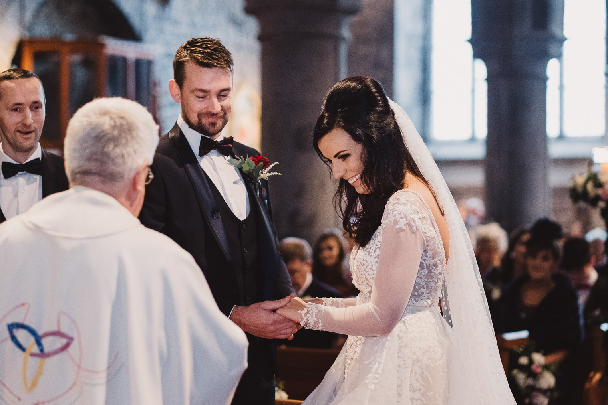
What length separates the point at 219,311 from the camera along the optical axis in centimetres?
170

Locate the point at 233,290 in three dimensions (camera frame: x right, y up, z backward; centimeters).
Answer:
(-27, -34, -255)

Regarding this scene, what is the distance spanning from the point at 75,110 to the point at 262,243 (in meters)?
7.43

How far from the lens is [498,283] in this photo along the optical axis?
688 centimetres

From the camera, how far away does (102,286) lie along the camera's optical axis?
1.58m

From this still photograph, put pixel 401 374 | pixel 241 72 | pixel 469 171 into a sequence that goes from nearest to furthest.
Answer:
pixel 401 374
pixel 241 72
pixel 469 171

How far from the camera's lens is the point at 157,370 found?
1618mm

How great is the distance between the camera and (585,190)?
538 cm

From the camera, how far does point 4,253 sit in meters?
1.61

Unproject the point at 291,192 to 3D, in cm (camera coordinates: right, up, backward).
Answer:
(-12, 9, -636)

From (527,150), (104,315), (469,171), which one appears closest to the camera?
(104,315)

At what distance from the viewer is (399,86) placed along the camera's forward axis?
1651 centimetres

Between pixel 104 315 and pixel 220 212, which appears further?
pixel 220 212

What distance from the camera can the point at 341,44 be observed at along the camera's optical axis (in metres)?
6.24

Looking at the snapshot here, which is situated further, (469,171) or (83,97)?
(469,171)

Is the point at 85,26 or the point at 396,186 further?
the point at 85,26

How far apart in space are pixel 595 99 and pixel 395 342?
15756mm

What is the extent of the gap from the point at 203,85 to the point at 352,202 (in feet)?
2.51

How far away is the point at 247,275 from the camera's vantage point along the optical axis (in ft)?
8.50

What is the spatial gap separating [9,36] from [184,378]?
8188 millimetres

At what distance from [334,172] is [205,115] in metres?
0.54

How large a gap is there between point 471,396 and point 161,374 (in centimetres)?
130

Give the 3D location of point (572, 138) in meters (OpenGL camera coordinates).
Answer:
(6.63, 1.58, -16.48)
